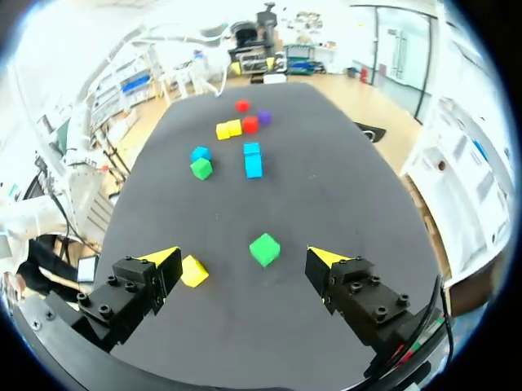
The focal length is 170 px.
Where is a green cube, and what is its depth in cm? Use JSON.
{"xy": [265, 248], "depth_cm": 21.4}
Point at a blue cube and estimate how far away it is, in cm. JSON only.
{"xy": [200, 152], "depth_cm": 36.0}
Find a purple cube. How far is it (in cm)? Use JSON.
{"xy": [263, 116], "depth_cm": 43.9}
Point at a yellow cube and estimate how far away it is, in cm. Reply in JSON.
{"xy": [194, 274], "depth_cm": 19.6}
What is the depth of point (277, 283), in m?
0.208
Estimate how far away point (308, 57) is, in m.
3.162
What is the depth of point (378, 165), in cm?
32.0
